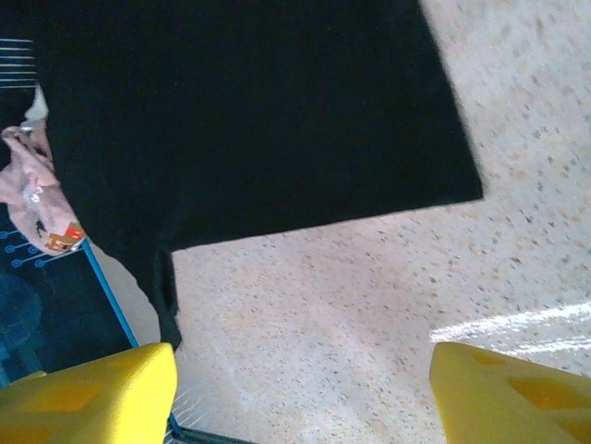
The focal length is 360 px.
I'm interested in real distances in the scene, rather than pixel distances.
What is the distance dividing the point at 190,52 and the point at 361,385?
318mm

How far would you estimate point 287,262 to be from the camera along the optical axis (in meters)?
0.318

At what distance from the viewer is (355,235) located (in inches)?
10.00

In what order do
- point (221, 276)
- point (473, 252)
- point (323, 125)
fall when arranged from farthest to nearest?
point (221, 276) → point (323, 125) → point (473, 252)

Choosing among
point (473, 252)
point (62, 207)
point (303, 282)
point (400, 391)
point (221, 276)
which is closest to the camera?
point (473, 252)

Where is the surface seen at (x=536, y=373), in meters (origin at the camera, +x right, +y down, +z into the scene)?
(0.047, 0.029, 0.071)

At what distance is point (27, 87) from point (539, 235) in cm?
80.3

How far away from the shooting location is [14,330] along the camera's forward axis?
0.781 metres

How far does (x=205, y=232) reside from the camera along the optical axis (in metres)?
0.396

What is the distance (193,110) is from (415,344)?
273 mm

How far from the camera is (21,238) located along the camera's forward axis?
843 mm

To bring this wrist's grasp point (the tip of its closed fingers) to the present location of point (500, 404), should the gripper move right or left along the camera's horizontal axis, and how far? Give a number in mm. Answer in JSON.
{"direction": "right", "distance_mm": 34}

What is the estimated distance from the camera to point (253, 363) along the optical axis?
0.430 meters

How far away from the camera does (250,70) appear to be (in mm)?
266

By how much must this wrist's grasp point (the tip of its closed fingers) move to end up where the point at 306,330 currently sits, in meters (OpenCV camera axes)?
(0.007, 0.062, 0.240)

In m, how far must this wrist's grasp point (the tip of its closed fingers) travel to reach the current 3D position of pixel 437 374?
0.034

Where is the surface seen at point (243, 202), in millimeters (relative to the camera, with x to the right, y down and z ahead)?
(-49, -21, 328)

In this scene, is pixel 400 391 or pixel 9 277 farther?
pixel 9 277

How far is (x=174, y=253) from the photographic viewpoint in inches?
19.21

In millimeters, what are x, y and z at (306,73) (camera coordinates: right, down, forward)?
(6, -98, 233)

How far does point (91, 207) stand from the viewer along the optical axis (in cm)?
55.8

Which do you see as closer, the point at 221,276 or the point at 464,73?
the point at 464,73

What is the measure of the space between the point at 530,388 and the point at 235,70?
272mm

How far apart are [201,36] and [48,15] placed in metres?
0.362

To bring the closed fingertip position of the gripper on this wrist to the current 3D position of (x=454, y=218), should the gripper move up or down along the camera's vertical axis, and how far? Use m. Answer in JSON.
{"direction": "up", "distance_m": 0.038}

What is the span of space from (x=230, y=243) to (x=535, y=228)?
0.898 ft

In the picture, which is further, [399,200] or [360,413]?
[360,413]
